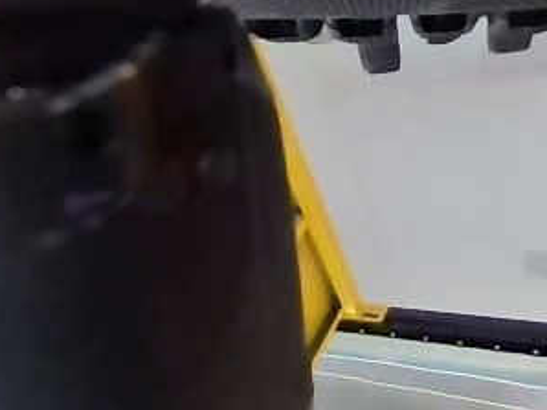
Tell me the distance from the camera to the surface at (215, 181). roughly 5.6cm
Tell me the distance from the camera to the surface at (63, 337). roughly 5.2cm
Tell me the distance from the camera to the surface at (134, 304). roughly 5.2cm
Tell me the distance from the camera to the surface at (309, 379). roughly 7.7cm
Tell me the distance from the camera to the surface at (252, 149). roughly 6.1cm
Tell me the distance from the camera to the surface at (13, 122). roughly 4.4cm
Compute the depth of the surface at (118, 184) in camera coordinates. roughly 4.8cm
